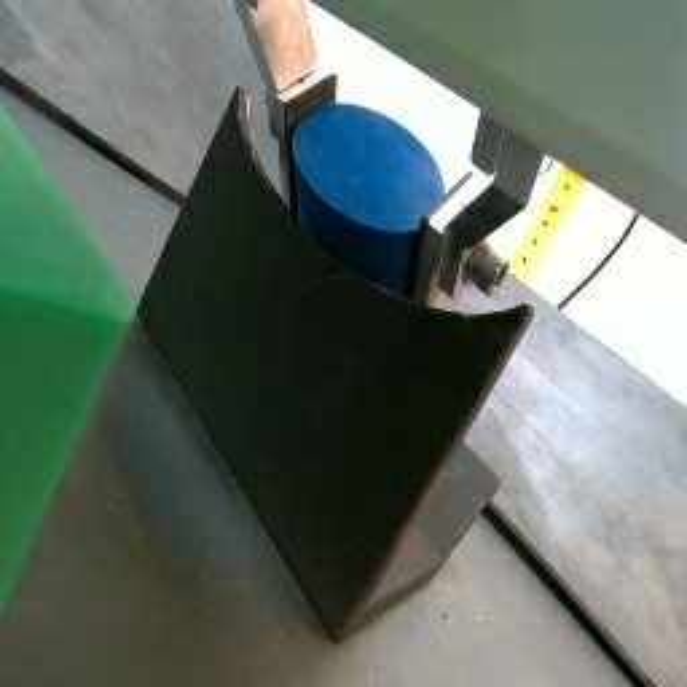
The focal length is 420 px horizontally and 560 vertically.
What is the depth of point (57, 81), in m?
0.293
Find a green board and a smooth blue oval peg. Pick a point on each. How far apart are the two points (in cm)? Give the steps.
Green board: pixel (65, 312), depth ≈ 13.0 cm
Smooth blue oval peg: pixel (366, 183), depth ≈ 11.8 cm
Difference across the image ≈ 9.6 cm
Depth difference = 13.0 − 11.8 = 1.2 cm
Straight-line distance = √(difference across the image² + depth difference²) = √(9.6² + 1.2²) = 9.7 cm
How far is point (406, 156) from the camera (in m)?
0.126
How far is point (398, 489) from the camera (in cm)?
10.0
